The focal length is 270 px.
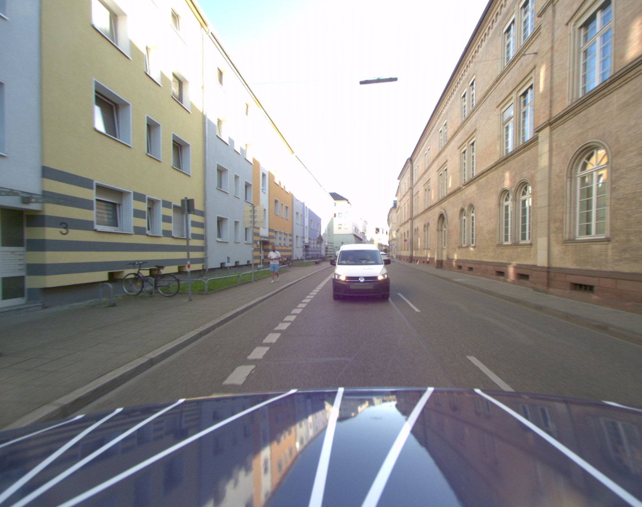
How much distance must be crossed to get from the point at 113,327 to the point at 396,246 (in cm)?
5441

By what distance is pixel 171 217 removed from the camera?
36.8ft

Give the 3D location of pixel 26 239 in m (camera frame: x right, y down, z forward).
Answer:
(-6.59, -0.31, 6.56)

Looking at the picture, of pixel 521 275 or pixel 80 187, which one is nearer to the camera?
pixel 80 187

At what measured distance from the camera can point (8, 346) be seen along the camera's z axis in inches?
185

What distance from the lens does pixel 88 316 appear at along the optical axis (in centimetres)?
654

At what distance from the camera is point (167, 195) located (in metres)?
10.7

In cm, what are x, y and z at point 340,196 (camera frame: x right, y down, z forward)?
(579, -1553, 7175)

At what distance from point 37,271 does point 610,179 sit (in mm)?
14069

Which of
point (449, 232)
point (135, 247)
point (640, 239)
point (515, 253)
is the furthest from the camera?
point (449, 232)

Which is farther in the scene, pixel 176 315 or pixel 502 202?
pixel 502 202

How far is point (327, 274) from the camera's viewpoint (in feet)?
61.1

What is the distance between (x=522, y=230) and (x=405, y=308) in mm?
7781

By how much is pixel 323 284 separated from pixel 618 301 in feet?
33.3

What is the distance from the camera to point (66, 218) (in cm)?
708

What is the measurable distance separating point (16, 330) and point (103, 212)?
4.36 m

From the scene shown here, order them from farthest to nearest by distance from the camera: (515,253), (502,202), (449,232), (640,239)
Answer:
(449,232) > (502,202) > (515,253) > (640,239)

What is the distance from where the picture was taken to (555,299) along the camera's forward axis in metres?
8.00

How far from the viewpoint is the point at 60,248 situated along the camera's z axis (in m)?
6.91

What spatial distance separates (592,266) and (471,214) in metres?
10.1

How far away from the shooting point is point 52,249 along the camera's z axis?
6.74 metres

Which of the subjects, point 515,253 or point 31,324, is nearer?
point 31,324

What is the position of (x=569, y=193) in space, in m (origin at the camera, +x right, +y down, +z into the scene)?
(7.82, -1.88, 7.70)
